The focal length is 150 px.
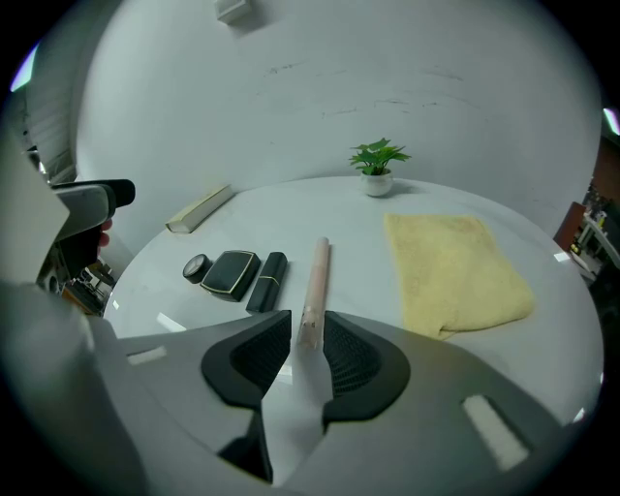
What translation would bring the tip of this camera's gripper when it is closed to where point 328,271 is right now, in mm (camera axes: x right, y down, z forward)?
(27, -22, 53)

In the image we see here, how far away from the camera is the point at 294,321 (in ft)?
0.418

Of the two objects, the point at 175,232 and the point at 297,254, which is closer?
the point at 297,254

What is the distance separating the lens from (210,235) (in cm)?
29.5

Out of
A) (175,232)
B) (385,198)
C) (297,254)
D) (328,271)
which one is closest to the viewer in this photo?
(328,271)

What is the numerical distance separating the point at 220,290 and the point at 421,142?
0.539 m

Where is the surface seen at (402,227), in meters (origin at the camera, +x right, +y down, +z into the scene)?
(0.123, -0.023, 0.177)

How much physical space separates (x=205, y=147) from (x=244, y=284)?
523mm

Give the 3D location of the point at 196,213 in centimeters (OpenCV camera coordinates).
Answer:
(-32.9, -8.8, 35.3)

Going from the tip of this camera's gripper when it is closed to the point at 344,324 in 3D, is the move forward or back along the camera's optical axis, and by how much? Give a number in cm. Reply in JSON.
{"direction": "back", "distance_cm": 2.8}

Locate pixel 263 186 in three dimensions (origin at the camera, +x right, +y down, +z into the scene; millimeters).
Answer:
(-162, -196, 465)

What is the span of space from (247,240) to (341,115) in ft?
1.223

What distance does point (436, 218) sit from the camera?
17.2cm

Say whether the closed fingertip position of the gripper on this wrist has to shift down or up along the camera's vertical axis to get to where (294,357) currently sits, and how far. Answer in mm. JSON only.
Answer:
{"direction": "down", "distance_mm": 41}

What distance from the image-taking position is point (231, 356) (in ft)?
0.145

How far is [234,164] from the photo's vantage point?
42.1cm

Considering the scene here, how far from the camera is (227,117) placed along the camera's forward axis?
0.317 m

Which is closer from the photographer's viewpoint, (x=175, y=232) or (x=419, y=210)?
(x=419, y=210)

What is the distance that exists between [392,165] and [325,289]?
40.2cm

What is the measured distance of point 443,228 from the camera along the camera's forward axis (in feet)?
0.507

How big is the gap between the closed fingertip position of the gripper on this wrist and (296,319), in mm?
30

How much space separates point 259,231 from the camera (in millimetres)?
257

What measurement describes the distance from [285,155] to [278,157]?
22mm

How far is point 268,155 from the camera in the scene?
15.45 inches

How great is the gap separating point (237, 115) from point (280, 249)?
42.6 centimetres

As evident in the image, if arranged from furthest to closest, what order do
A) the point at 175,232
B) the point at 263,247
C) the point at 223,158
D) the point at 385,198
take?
1. the point at 223,158
2. the point at 175,232
3. the point at 385,198
4. the point at 263,247

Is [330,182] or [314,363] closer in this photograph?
[314,363]
